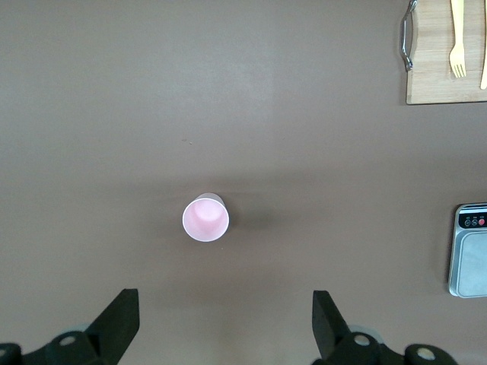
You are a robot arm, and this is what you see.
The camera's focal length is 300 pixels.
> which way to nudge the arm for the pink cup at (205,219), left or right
That's left.
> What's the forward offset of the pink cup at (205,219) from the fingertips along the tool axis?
Looks like 401 mm.
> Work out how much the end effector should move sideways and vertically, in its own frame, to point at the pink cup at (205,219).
Move 67 mm to the left and 37 mm down.
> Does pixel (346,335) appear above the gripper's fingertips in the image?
No.
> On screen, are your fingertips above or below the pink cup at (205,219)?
The fingertips appear below the pink cup at (205,219) in the frame.
